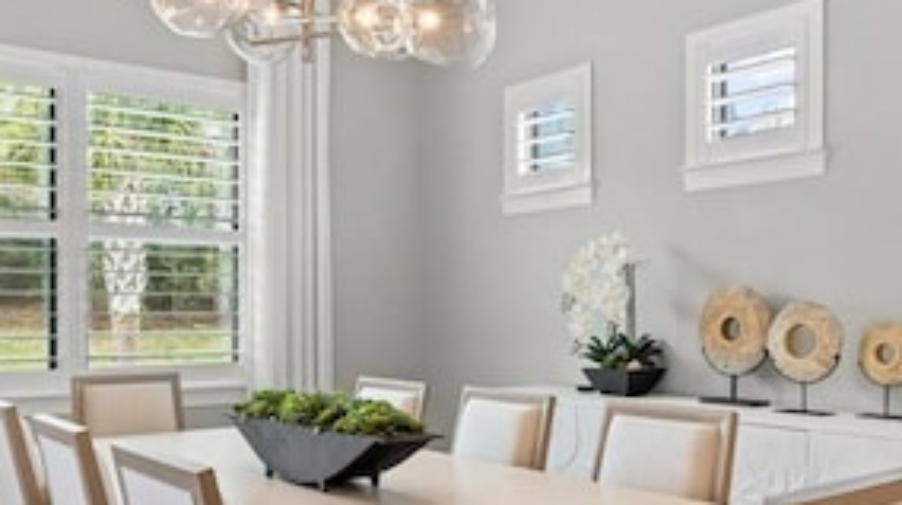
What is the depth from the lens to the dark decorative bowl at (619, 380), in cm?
385.4
